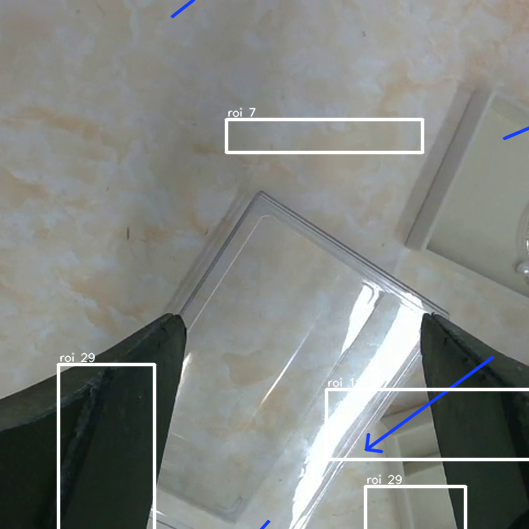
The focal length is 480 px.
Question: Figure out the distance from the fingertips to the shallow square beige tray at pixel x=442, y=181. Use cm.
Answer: 26

